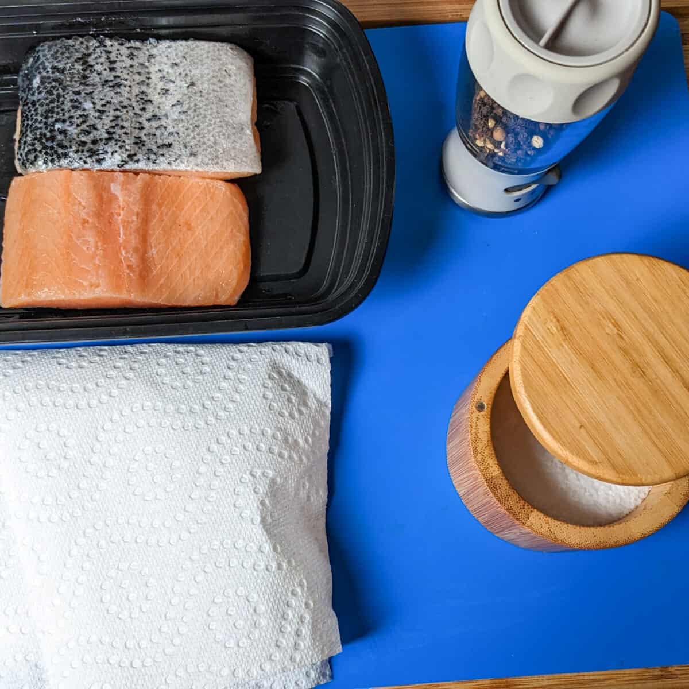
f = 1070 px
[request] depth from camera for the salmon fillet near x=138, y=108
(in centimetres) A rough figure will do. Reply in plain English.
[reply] The camera depth at the salmon fillet near x=138, y=108 is 49 centimeters.
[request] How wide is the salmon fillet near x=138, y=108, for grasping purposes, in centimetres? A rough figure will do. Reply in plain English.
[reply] Edge to edge, the salmon fillet near x=138, y=108 spans 6 centimeters.
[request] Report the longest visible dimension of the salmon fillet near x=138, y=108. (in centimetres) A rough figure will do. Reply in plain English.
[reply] Along its longest axis, the salmon fillet near x=138, y=108 measures 11 centimeters.
